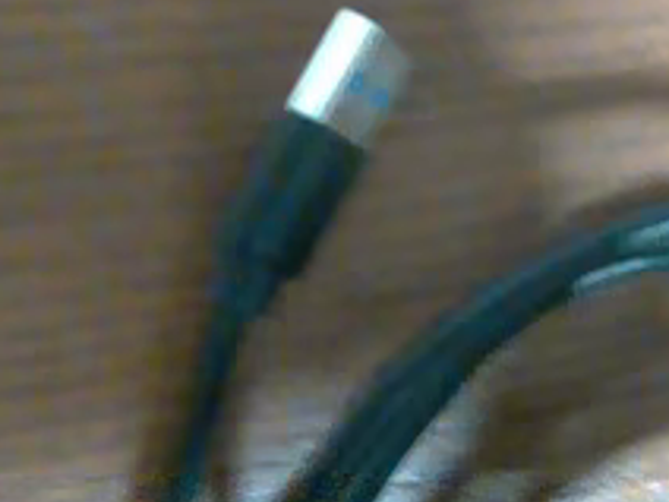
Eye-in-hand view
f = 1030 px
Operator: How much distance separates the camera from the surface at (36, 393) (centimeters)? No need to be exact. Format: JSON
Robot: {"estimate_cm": 12}
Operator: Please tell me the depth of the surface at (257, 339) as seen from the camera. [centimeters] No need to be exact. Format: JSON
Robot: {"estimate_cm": 13}
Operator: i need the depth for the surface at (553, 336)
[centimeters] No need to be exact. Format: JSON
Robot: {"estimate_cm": 13}
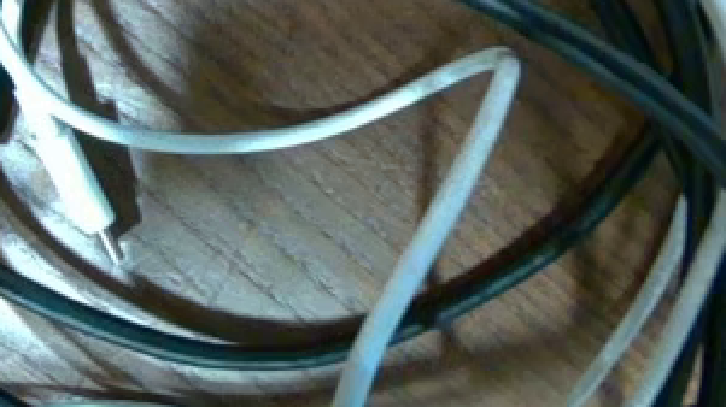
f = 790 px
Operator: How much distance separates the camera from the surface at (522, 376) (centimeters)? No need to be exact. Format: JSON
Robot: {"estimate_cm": 14}
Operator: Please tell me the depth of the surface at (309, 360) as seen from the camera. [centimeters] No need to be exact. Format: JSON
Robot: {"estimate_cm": 13}
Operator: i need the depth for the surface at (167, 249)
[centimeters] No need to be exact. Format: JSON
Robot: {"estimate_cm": 13}
